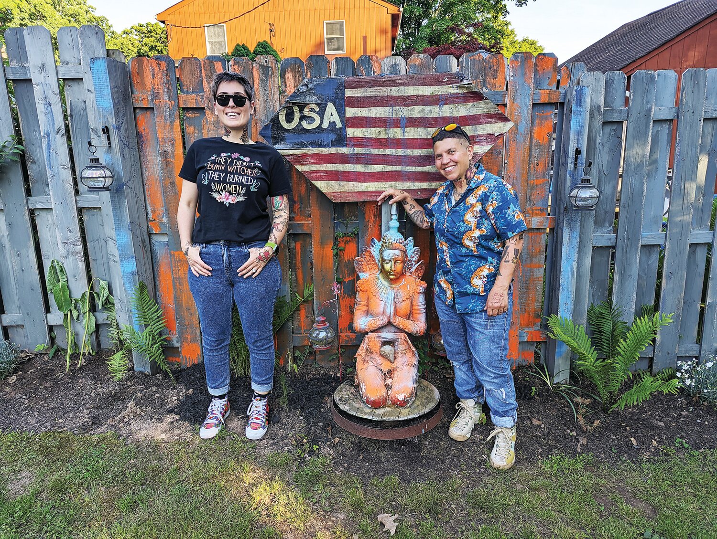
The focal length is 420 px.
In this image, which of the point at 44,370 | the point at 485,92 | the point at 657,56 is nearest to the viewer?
the point at 485,92

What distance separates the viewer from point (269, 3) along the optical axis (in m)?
14.1

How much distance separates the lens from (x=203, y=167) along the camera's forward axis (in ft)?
8.73

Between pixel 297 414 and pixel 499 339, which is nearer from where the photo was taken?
pixel 499 339

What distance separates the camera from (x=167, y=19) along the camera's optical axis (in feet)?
47.7

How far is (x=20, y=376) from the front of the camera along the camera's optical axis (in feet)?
12.1

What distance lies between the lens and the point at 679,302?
3.45 metres

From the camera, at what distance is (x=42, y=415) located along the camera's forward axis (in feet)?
10.7

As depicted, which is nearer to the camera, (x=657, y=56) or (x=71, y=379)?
(x=71, y=379)

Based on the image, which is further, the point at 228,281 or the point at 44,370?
the point at 44,370

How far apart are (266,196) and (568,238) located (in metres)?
2.30

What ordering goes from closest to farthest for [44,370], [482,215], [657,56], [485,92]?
[482,215] → [485,92] → [44,370] → [657,56]

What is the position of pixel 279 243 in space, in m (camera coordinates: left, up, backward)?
(0.55, 0.18, -2.97)

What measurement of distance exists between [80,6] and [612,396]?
3461 centimetres

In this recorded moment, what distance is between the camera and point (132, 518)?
232 centimetres

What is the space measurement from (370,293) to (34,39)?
329cm

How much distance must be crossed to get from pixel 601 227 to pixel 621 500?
6.47 ft

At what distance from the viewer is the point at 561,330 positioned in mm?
3109

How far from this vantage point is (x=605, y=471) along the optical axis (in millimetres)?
2660

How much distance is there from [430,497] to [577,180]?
2.46 m

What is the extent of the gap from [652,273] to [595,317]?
584 millimetres

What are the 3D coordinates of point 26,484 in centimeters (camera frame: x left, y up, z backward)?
(203, -132, -258)

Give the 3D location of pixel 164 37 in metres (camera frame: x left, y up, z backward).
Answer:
(9.71, 11.61, -21.09)
